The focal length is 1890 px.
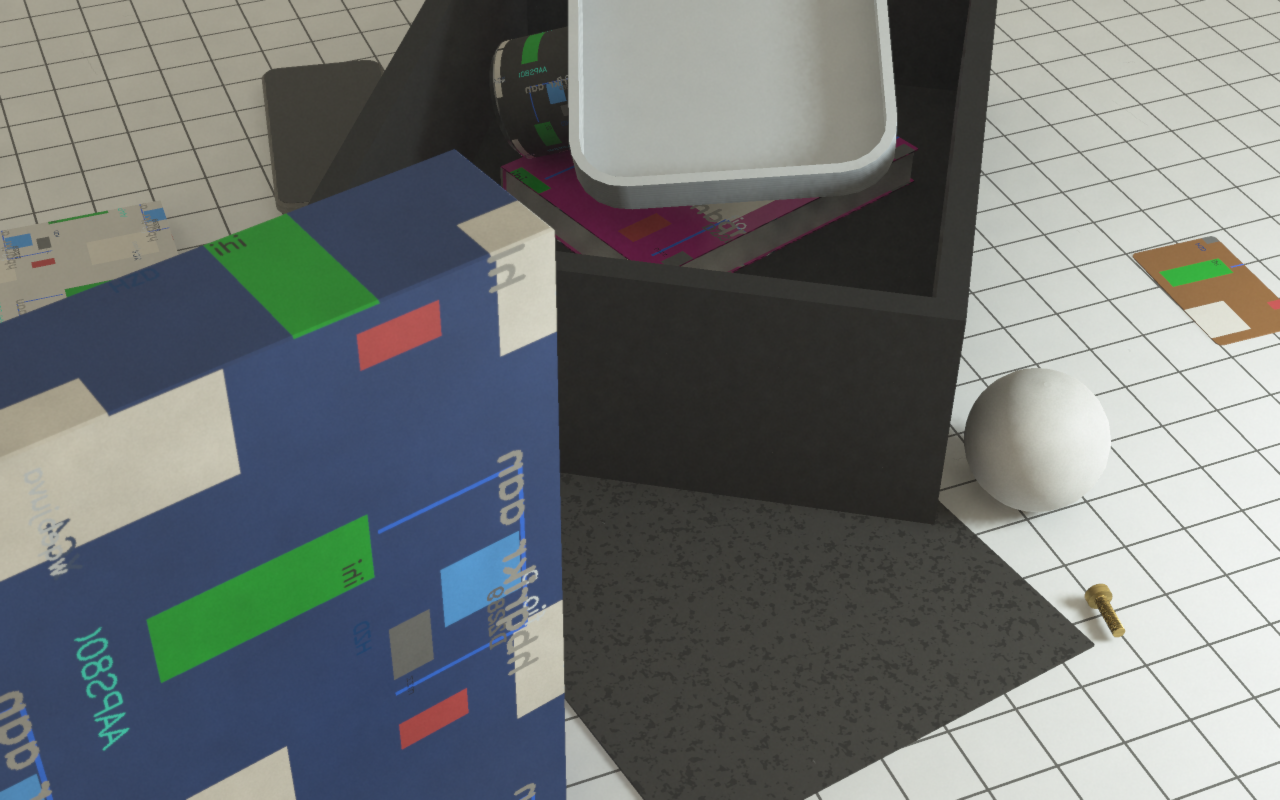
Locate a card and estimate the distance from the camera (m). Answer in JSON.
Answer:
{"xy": [1214, 289], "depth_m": 1.020}

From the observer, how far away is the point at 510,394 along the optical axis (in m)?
0.589

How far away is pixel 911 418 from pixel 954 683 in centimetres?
11.9

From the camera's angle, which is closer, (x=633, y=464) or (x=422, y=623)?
(x=422, y=623)

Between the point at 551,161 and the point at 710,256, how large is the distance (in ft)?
0.392

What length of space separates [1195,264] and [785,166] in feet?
0.839

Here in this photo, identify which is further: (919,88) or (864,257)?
(919,88)

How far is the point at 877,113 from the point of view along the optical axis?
94.8cm

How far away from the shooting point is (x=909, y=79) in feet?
3.831

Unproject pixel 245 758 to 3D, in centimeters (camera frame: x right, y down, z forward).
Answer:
(-12.6, 11.5, 60.4)

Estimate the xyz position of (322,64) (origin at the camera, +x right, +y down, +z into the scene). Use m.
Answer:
(-0.198, -0.209, 1.175)

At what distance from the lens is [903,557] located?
0.860m

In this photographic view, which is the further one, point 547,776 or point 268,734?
point 547,776

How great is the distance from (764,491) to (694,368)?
0.254 feet

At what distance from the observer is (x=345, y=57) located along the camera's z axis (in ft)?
3.930

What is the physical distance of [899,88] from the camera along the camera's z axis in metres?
1.168

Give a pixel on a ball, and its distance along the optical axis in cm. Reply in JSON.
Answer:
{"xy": [1037, 439], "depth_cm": 84.3}

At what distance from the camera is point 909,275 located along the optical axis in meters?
1.020

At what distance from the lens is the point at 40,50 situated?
1200 millimetres
